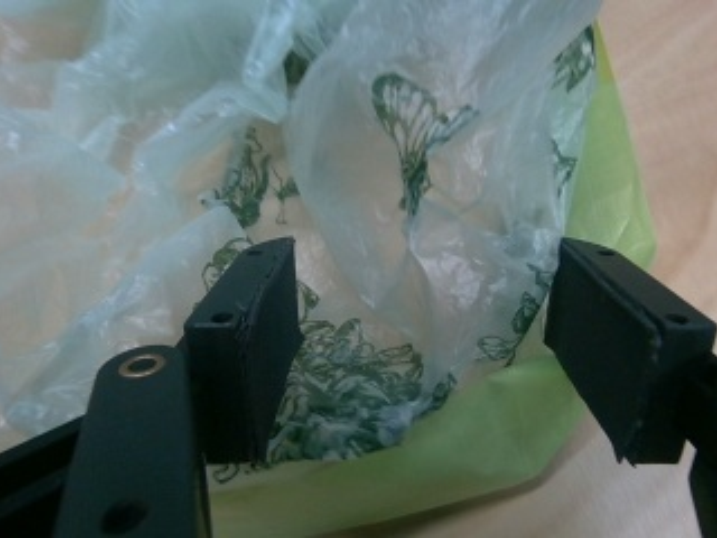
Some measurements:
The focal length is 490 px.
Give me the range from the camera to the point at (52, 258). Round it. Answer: approximately 0.13 meters
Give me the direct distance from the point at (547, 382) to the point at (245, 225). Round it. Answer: approximately 0.08 meters
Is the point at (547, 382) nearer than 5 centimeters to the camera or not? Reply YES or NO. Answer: NO
